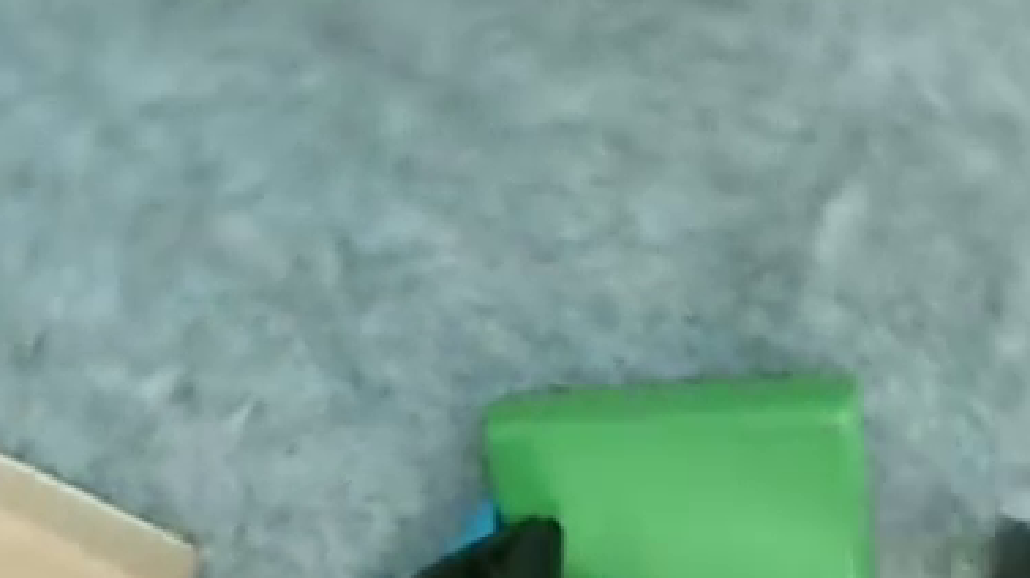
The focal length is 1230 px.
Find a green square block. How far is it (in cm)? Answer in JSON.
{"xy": [707, 503], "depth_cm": 11.2}
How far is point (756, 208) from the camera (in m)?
0.108
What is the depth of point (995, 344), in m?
0.113
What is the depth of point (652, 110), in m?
0.105
